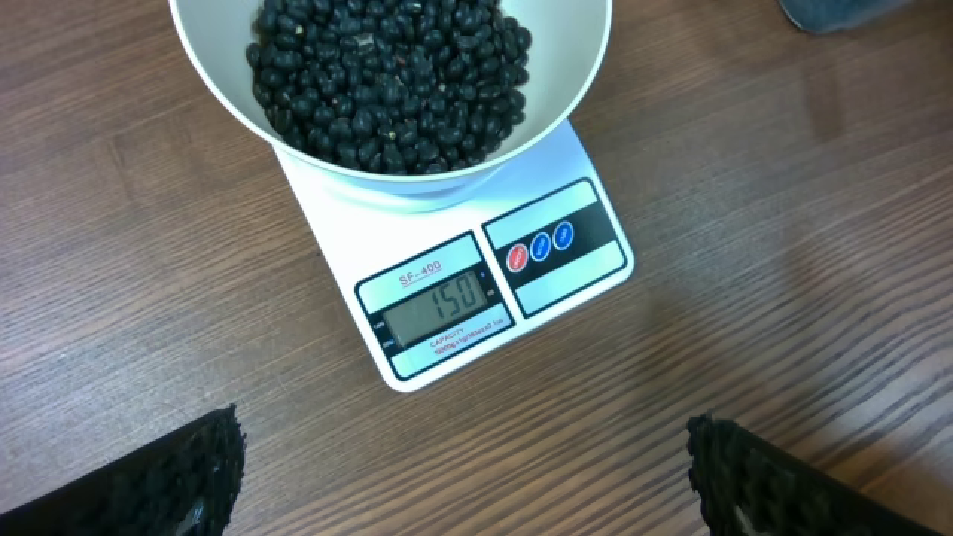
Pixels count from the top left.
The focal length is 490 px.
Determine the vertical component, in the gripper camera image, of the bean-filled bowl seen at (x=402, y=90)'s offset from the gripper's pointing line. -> Up: 4.7 centimetres
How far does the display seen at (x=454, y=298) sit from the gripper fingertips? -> 16.1 centimetres
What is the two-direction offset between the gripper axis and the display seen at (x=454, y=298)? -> Left: 1.2 centimetres, down: 5.4 centimetres
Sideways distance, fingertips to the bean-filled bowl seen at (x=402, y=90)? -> Left: 3.6 centimetres
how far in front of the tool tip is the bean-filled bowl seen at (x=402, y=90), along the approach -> 17.6 centimetres
